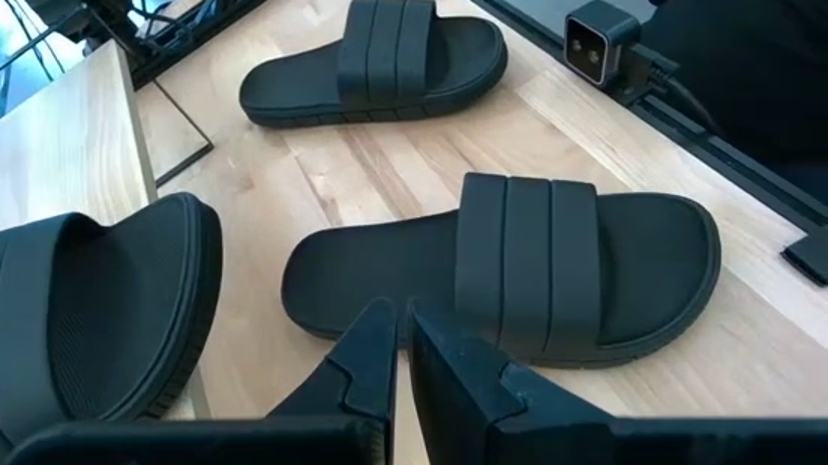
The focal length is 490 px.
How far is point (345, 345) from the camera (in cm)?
7.9
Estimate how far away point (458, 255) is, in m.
0.26
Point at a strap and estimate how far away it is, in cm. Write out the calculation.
Pixel: (383, 51)
Opposite edges: (339, 51), (426, 51)
Size in the image = 426 - 339 = 87 px
Actual size ~ 7.3 cm
Distance from the camera = focal length * actual size / size in the image = 490 * 7.3 / 87 = 41.1 cm
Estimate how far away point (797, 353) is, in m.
0.24
